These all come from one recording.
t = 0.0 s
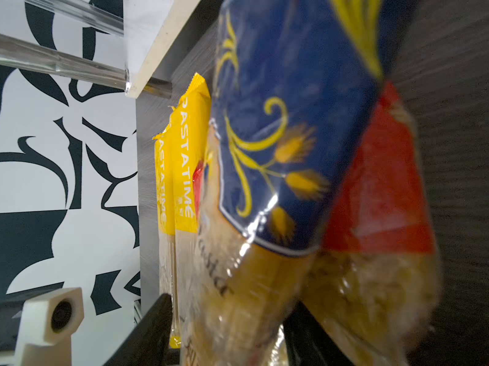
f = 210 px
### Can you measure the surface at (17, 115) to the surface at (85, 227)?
Approximately 0.280 metres.

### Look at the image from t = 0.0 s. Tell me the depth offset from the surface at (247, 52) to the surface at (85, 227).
Approximately 0.437 metres.

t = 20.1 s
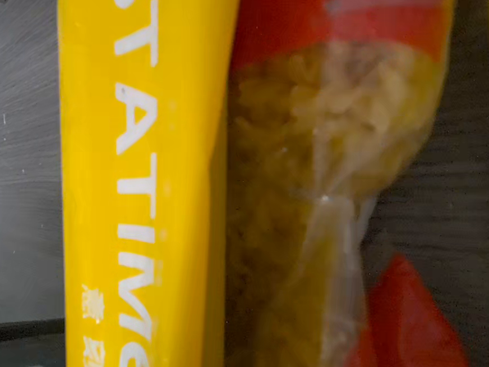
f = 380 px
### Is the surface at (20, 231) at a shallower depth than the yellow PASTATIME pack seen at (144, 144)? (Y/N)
N.

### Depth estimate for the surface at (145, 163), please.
Approximately 0.081 metres.

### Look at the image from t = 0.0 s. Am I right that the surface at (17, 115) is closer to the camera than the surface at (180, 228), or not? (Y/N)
N.

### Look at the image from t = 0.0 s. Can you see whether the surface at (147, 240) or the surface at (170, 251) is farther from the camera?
The surface at (147, 240).

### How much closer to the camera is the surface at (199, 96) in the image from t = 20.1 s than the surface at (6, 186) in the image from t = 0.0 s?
0.343 metres.

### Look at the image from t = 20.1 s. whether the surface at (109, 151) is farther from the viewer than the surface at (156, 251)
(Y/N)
Y.

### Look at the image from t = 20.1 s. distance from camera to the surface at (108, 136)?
Approximately 0.097 metres.

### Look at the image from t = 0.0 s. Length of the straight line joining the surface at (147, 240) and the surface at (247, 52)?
Approximately 0.467 metres.

